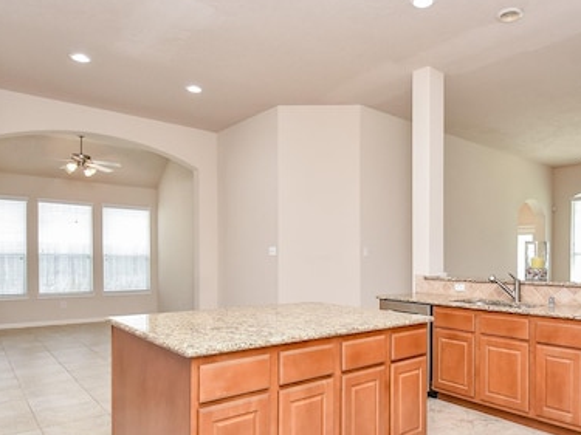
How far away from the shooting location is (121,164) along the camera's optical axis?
29.6ft

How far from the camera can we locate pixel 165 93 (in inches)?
227

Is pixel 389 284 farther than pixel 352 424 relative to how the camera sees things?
Yes

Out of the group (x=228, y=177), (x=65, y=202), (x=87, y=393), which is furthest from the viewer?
(x=65, y=202)

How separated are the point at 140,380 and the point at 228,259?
14.8ft

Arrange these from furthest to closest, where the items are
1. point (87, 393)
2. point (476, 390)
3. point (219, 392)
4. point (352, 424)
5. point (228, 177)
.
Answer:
point (228, 177) → point (87, 393) → point (476, 390) → point (352, 424) → point (219, 392)

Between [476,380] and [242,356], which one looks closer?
[242,356]

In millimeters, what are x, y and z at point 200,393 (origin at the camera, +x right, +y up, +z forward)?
(-344, -701, 1846)

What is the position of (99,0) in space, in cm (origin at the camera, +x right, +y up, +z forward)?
(-135, 157, 384)

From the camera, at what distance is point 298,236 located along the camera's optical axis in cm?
574

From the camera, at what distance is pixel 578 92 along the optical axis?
4999 mm

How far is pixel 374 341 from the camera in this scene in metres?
2.40

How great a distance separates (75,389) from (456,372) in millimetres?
3415

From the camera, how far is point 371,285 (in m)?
5.62

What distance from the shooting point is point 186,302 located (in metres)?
8.62

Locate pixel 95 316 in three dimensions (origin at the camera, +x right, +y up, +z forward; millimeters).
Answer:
(-3559, -1896, 9200)

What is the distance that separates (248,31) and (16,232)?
6.58 meters

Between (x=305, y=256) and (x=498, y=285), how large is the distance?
101 inches

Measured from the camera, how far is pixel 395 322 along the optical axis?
2.49m

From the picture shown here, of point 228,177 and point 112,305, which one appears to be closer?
point 228,177

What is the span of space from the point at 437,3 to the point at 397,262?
10.8 ft

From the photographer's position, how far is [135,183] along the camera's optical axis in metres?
9.81

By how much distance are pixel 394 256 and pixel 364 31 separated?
289cm
